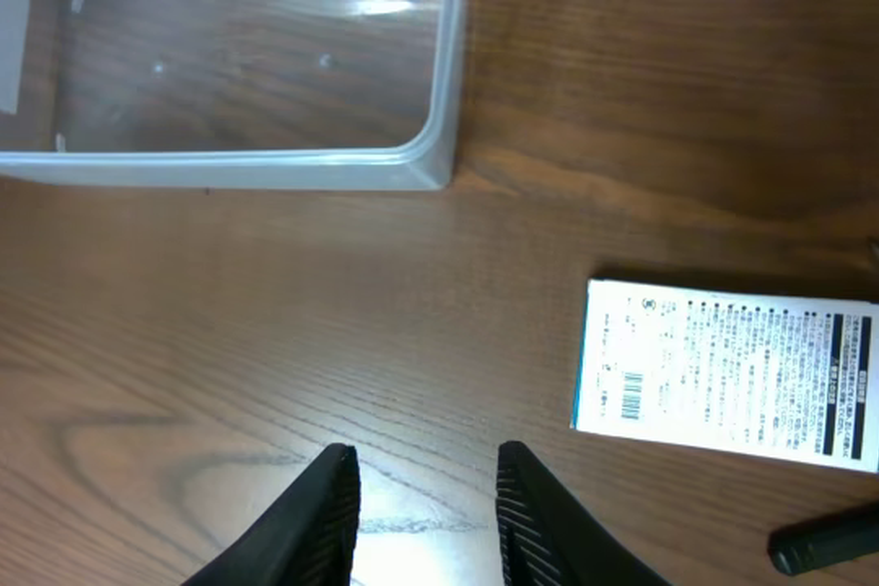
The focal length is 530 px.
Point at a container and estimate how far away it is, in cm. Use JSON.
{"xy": [269, 95], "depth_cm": 33.6}
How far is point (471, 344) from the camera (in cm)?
29.8
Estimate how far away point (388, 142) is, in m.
0.317
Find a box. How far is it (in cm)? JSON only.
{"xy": [760, 375], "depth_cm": 24.4}
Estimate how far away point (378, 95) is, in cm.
32.0
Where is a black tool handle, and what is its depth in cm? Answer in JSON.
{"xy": [816, 544], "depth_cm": 24.6}
